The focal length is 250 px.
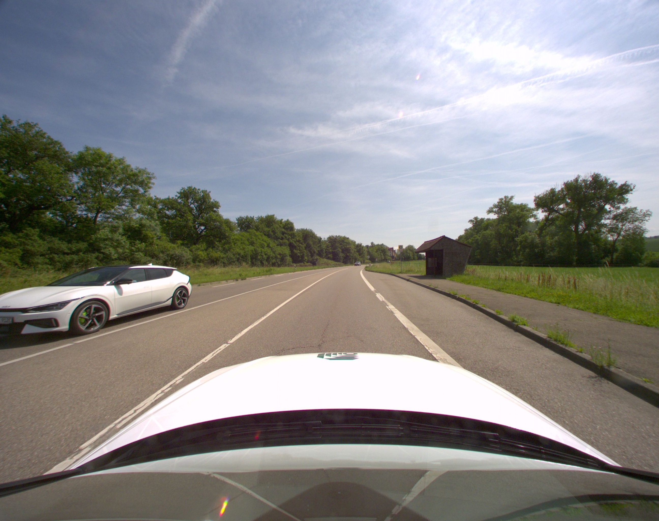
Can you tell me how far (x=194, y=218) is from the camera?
3428 cm

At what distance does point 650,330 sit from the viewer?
4.54 meters

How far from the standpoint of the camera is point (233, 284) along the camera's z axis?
715 inches

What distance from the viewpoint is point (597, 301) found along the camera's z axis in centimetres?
695

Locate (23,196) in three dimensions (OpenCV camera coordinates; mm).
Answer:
(-21821, -4356, 17335)

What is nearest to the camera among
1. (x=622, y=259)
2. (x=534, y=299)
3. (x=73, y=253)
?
(x=534, y=299)

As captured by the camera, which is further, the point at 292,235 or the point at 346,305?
the point at 292,235

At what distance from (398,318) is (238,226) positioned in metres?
50.7

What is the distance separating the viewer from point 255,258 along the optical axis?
130ft

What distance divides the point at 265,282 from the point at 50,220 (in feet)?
76.2

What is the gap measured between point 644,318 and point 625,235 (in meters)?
115

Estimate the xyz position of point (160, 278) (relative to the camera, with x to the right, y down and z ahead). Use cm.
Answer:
(-604, 65, 856)

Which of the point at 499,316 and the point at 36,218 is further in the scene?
the point at 36,218

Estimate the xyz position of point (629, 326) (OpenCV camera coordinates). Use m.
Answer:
(5.83, 1.30, 4.87)

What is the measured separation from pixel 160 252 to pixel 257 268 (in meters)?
11.2

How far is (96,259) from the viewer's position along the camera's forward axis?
794 inches

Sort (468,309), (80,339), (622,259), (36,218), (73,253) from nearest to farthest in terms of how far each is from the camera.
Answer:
1. (80,339)
2. (468,309)
3. (73,253)
4. (36,218)
5. (622,259)

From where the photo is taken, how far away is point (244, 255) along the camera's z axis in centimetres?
3713

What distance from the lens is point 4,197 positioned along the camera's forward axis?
52.1ft

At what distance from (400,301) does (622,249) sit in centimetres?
11266

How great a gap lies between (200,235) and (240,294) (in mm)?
28848

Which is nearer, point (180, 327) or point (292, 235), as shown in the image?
point (180, 327)

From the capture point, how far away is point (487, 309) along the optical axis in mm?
6883
